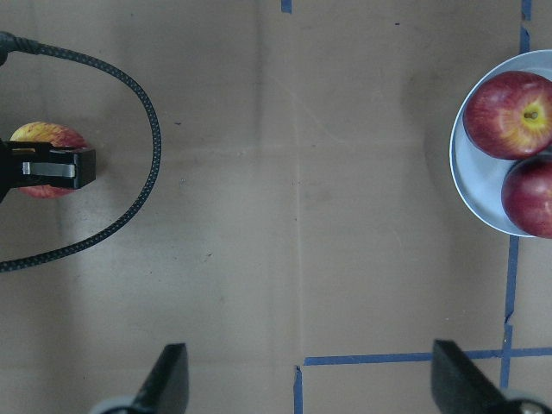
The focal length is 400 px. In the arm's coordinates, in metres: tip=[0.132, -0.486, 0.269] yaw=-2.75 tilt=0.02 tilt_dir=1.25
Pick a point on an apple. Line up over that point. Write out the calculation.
Apple: at (506, 118)
Going straight down, the gripper lands at: (292, 235)
Error right in the picture ≈ 0.182 m
Error up in the picture ≈ 0.112 m
Picture right, in the arm's axes = (cos(yaw), sin(yaw)) = (cos(-2.75), sin(-2.75)) = (-0.924, -0.382)
Picture up, in the arm's axes = (-sin(yaw), cos(yaw)) = (0.382, -0.924)
Move = error right × picture right + error up × picture up = 0.182 × (-0.924, -0.382) + 0.112 × (0.382, -0.924) = (-0.125, -0.173) m
Goal = tip + move = (0.132, -0.486) + (-0.125, -0.173) = (0.007, -0.659) m
Distance to move = √((-0.125)² + (-0.173)²) = 0.213 m
Lined up to begin with (within 0.02 m)? 0.213 ≥ 0.02, so no
